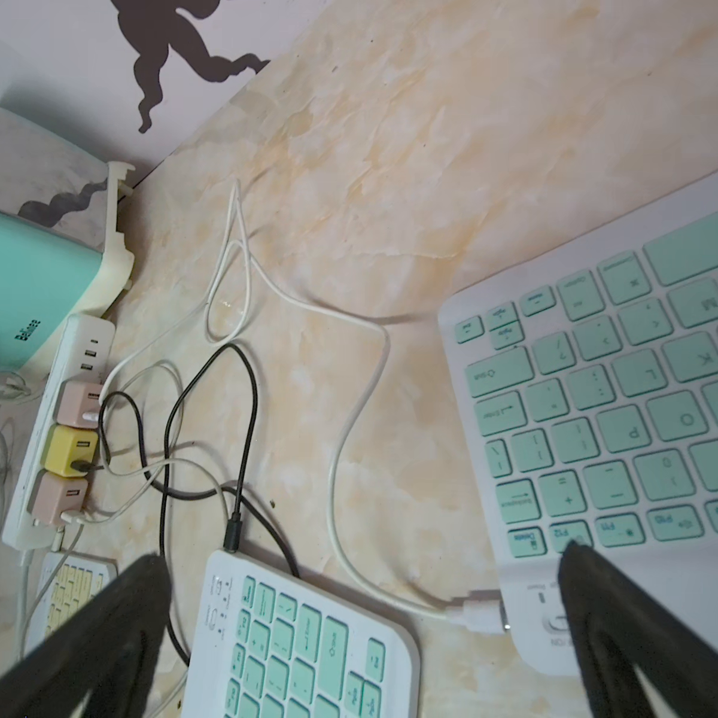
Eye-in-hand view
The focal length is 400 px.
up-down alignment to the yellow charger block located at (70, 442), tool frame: 16.2 cm down.
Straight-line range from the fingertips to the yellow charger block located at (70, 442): 40.5 cm.
